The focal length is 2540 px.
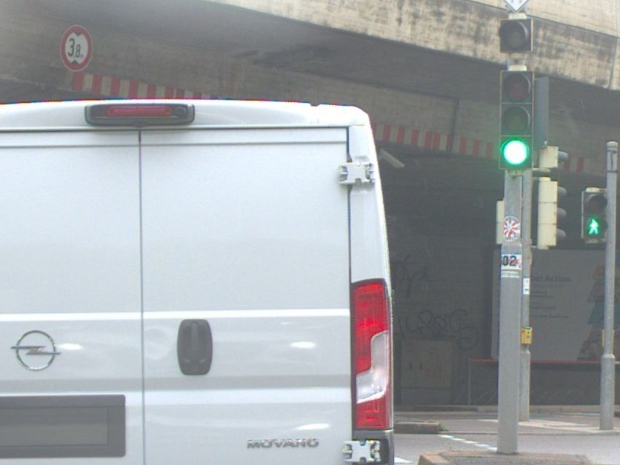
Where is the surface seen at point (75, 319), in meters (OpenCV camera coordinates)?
(-0.91, 0.34, 9.87)

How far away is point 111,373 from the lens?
32.2 ft

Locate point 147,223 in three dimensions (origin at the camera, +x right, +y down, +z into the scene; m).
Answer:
(-0.63, -0.04, 9.86)

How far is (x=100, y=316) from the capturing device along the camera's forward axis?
32.4 ft

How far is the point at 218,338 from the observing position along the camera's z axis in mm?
9829

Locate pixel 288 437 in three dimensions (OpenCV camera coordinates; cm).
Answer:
(-8, 79, 985)

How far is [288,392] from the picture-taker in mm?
9875

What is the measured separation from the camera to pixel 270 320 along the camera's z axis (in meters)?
9.86

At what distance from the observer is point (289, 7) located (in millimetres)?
32228

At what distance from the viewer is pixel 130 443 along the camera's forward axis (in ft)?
32.3

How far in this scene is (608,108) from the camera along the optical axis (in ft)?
136

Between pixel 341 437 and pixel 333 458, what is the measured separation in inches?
3.7

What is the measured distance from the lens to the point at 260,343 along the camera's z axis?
9.87 m
